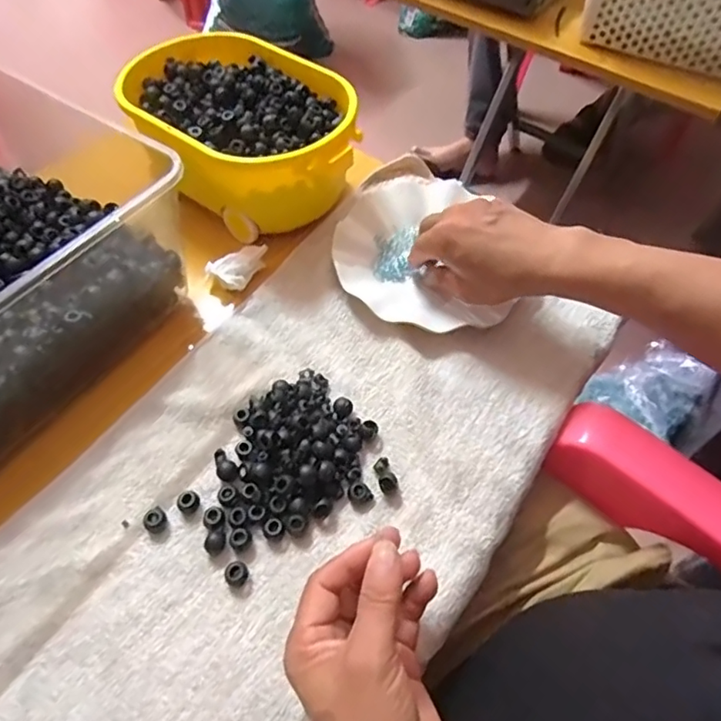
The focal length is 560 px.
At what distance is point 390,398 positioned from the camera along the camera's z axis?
0.45m

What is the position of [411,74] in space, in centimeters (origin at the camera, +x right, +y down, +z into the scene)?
(17.8, -99.3, 192.6)

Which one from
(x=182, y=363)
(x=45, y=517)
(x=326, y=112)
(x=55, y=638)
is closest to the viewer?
(x=55, y=638)

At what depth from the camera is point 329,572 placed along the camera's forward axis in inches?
12.67

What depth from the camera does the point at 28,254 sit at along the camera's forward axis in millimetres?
477

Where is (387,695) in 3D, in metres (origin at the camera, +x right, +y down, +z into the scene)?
(0.013, 0.163, 0.270)

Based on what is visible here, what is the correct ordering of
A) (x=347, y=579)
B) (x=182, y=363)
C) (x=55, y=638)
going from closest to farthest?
(x=347, y=579)
(x=55, y=638)
(x=182, y=363)

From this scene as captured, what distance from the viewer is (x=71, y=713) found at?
33.3 centimetres

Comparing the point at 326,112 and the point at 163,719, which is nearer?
the point at 163,719

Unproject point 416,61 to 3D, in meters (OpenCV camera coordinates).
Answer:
(0.191, -1.026, 1.903)

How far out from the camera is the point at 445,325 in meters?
0.48

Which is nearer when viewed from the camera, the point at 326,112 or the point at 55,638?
the point at 55,638

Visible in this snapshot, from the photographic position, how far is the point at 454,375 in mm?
470

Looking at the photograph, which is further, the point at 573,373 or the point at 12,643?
the point at 573,373

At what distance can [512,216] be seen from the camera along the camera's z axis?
441mm

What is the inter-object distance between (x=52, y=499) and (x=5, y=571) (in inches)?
2.10

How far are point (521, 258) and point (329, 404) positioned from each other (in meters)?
0.19

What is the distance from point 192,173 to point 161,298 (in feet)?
0.41

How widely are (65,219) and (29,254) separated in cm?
4.3

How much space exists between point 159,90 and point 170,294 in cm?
21.9

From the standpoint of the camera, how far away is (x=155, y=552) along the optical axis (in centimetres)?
38.7

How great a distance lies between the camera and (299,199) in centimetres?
51.0

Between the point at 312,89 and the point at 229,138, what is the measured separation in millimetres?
108
